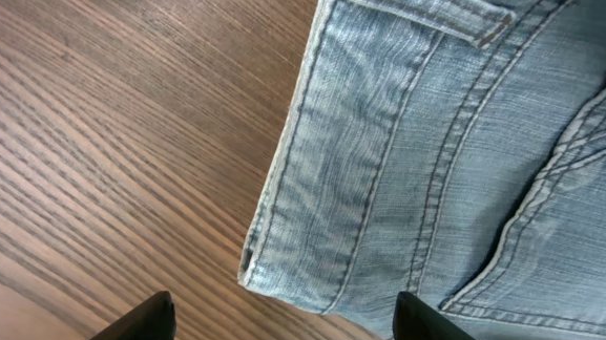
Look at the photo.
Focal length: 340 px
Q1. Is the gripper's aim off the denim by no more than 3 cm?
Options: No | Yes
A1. No

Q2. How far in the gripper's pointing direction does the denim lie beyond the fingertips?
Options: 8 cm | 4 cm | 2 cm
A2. 8 cm

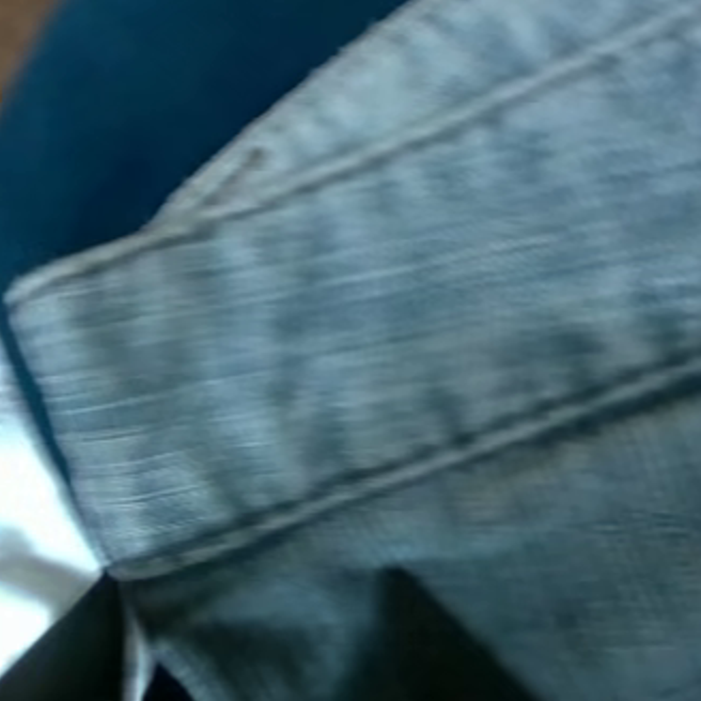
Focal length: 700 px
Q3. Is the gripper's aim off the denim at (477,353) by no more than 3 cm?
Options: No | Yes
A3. No

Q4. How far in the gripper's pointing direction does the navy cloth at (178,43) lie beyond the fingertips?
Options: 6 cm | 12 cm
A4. 6 cm

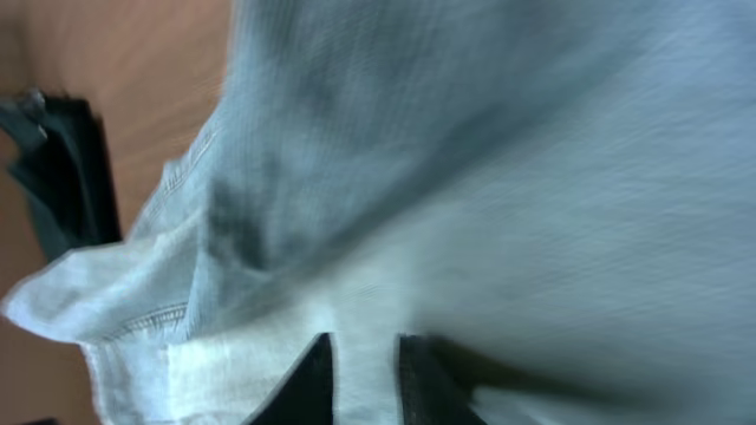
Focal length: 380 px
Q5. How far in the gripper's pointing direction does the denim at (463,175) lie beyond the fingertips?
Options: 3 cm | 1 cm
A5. 3 cm

